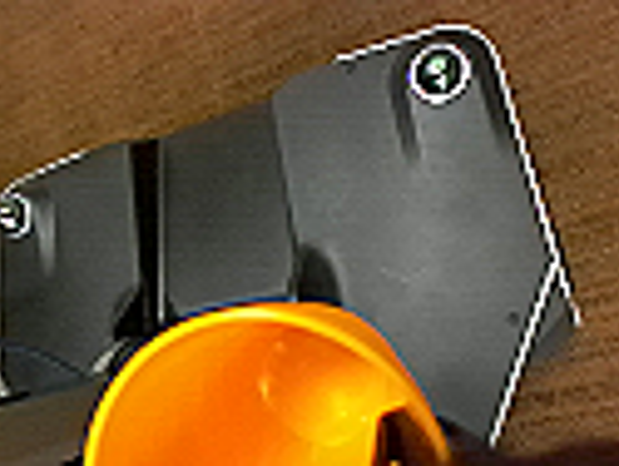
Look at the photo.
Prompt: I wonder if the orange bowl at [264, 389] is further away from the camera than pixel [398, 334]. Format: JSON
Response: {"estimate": false}

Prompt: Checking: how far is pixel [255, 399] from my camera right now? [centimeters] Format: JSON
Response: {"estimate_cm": 17.1}

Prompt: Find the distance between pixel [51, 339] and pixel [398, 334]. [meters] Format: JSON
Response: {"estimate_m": 0.420}

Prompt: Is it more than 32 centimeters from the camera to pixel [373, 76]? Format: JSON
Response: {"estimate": true}

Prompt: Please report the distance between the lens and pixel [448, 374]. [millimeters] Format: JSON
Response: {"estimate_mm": 375}

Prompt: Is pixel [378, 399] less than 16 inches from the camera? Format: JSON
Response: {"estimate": true}

